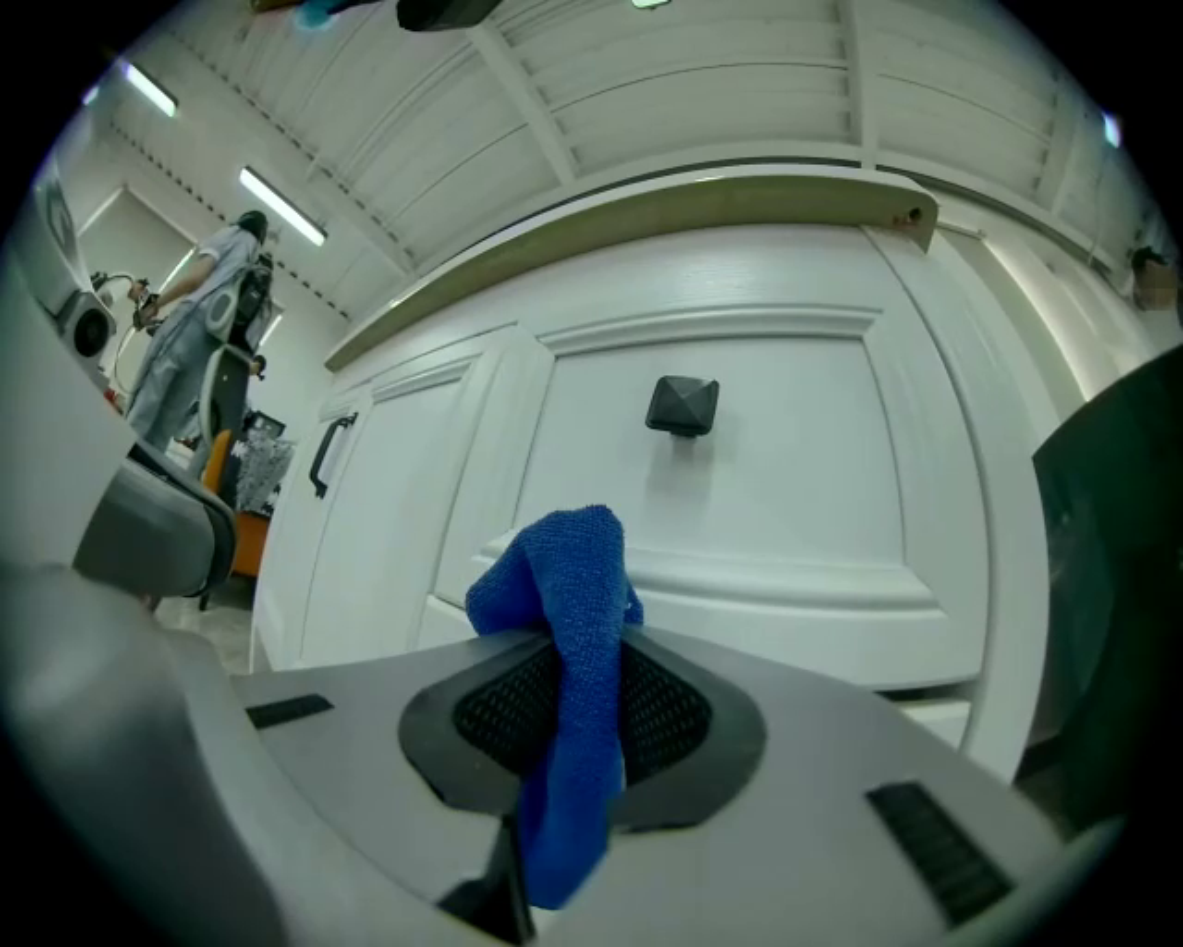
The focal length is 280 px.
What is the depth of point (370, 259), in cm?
207.8
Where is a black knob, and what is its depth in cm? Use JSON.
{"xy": [681, 402], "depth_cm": 11.9}
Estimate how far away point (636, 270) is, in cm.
18.7
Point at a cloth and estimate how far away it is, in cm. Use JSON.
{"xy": [566, 714], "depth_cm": 7.7}
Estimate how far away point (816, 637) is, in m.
0.08
